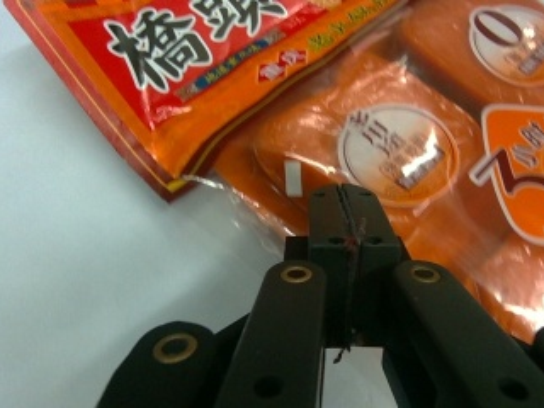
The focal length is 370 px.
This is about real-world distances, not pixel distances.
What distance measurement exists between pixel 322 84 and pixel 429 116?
0.121 ft

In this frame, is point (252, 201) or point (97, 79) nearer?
point (252, 201)

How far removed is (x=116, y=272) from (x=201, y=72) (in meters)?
0.07

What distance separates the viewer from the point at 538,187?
10.7 cm

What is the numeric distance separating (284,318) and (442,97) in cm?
10.3

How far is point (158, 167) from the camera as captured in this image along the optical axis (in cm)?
12.1

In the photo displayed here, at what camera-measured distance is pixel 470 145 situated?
11.4 centimetres

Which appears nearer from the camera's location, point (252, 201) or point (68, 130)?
point (252, 201)

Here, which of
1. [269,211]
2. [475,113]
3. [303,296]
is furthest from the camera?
[475,113]

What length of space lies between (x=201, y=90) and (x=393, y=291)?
84 millimetres

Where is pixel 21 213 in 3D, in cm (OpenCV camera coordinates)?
(-7.9, 0.3, 12.4)

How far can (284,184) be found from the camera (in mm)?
101

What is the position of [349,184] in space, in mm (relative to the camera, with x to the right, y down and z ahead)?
(21, -5, 96)

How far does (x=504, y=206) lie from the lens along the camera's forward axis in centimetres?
10.3

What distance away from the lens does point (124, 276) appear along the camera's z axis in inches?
4.52

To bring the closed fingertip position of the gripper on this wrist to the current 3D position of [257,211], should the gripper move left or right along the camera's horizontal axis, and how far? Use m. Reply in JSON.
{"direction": "left", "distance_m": 0.023}

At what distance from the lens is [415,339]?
0.194 ft

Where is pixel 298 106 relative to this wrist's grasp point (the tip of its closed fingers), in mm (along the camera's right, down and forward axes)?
(-11, -37, 0)

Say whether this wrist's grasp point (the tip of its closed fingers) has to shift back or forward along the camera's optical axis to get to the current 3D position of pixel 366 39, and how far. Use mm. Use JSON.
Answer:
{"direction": "forward", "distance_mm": 22}

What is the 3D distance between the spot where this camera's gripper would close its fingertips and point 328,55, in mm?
61

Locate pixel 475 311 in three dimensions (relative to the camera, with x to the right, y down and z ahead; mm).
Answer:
(34, 18, 58)

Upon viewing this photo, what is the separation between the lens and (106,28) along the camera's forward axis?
12.4 cm

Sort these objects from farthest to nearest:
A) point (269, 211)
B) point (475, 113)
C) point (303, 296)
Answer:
1. point (475, 113)
2. point (269, 211)
3. point (303, 296)

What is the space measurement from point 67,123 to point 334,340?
119mm

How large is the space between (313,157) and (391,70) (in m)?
0.05

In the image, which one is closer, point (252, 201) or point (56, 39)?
point (252, 201)

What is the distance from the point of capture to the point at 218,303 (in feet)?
0.37
